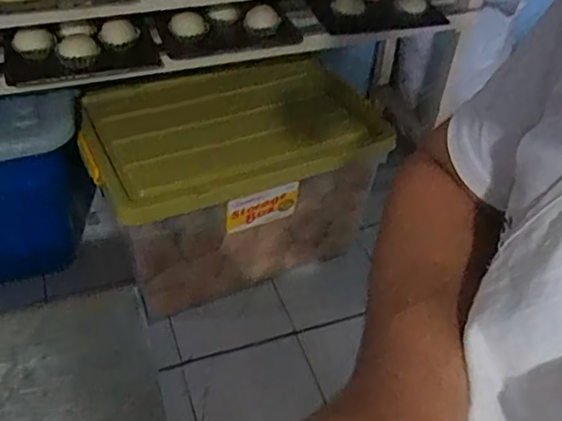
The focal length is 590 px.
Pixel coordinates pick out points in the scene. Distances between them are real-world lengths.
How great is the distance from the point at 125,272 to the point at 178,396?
0.429 metres

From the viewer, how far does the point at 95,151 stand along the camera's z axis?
1225 mm

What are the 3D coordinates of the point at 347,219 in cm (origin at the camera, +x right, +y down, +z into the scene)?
(18.5, 2.4, 166.5)

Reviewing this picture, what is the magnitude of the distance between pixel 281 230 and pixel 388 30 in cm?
57.2

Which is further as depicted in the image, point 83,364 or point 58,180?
point 58,180

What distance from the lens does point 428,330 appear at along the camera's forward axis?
0.274m

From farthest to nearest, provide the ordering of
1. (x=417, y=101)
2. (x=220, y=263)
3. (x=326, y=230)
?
(x=417, y=101)
(x=326, y=230)
(x=220, y=263)

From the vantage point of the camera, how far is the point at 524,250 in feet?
0.883

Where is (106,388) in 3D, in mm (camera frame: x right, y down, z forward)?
(-157, 160, 524)

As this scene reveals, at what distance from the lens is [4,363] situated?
0.524 metres

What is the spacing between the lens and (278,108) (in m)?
1.528

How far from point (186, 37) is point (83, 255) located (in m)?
0.681

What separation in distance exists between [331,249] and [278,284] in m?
0.192

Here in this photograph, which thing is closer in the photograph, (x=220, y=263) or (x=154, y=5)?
(x=154, y=5)

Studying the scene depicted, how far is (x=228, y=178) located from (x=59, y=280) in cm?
60.5

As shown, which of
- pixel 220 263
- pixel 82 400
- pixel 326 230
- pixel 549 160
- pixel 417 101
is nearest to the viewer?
pixel 549 160

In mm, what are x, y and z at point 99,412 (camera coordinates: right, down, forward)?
(-157, 175, 503)

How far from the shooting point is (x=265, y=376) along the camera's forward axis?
1.467m

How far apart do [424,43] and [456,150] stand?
160.1cm

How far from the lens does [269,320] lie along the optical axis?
1.548m

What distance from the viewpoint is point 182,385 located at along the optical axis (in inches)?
54.70

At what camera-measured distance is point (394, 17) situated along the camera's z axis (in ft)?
4.835

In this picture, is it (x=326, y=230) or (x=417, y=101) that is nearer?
(x=326, y=230)
